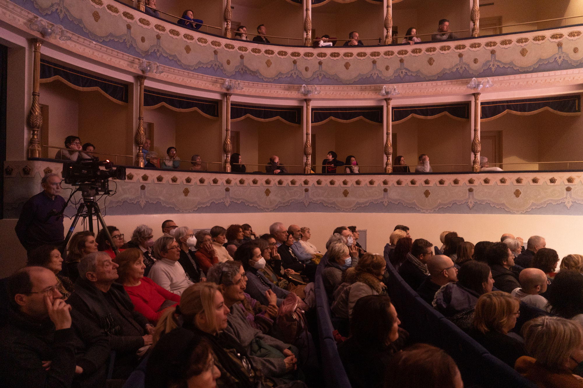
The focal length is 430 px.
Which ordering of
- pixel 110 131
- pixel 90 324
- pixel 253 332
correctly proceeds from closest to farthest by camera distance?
pixel 90 324
pixel 253 332
pixel 110 131

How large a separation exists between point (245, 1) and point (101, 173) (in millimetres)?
8731

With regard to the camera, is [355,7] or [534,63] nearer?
[534,63]

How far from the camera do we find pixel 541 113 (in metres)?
11.2

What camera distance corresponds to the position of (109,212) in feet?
23.2

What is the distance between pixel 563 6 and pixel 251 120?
8279mm

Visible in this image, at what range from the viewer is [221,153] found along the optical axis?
392 inches

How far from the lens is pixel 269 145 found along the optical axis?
11.7 metres

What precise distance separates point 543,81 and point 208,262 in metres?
8.37

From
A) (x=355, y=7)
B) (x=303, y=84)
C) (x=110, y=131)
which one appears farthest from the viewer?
(x=355, y=7)

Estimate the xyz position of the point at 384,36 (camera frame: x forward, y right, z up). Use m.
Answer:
(10.56, 2.28, 3.86)

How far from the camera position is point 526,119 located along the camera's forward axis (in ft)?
37.7

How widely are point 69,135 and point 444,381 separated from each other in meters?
8.67

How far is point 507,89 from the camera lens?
375 inches

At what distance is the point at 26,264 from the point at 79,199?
3016 millimetres

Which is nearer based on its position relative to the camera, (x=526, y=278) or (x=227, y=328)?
(x=227, y=328)

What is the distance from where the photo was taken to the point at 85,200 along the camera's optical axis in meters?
4.61

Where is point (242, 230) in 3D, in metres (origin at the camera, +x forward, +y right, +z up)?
(6.18, -0.70, -0.53)

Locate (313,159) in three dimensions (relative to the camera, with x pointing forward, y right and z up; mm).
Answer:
(12289, 633, 977)

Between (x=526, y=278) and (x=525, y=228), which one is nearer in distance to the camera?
(x=526, y=278)

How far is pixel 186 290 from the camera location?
1.99m

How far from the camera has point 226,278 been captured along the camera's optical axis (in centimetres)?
263

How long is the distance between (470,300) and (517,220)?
272 inches
